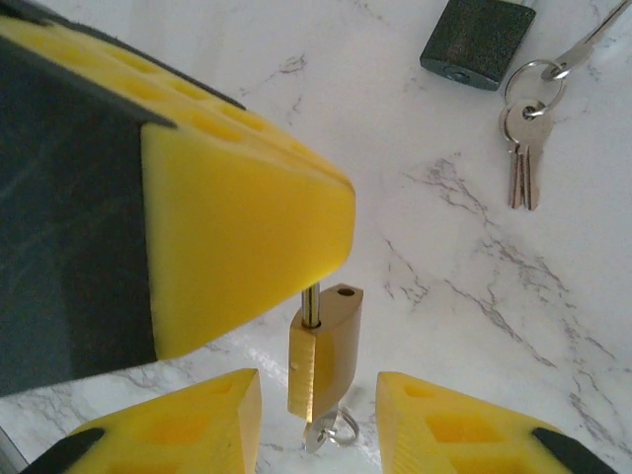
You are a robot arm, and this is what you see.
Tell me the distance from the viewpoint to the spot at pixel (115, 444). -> 6.0 centimetres
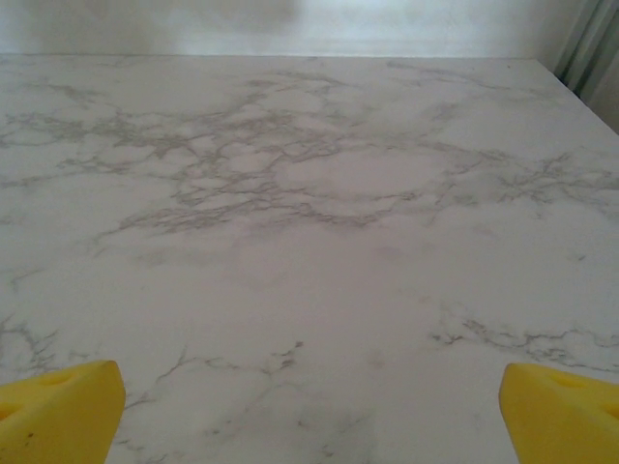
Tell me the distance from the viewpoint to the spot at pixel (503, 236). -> 23.3 centimetres
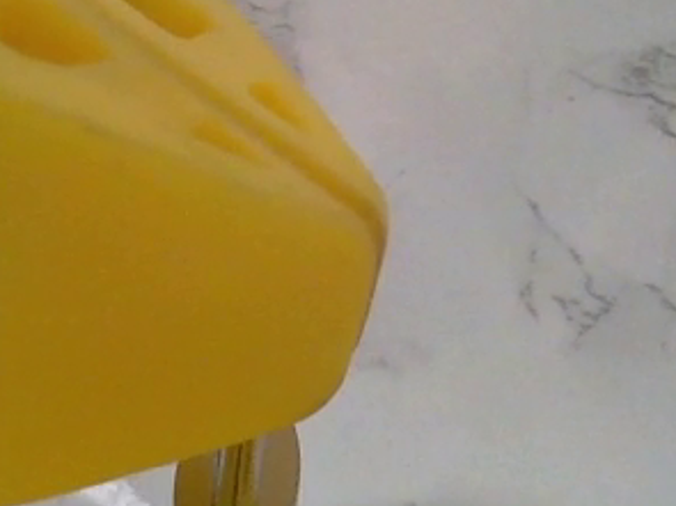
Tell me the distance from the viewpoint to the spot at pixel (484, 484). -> 18.8 centimetres
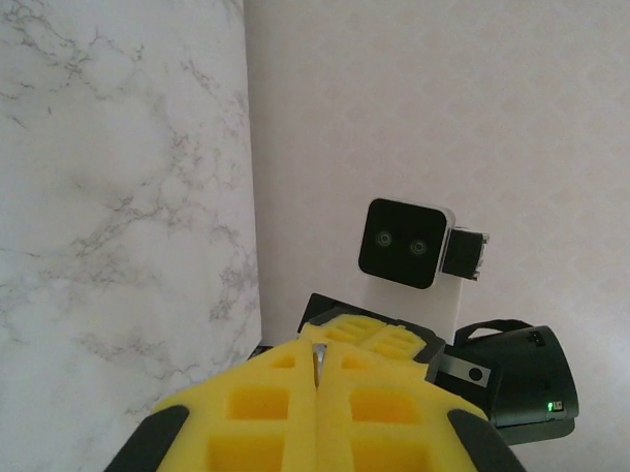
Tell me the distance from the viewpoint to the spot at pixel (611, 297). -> 60.2 centimetres
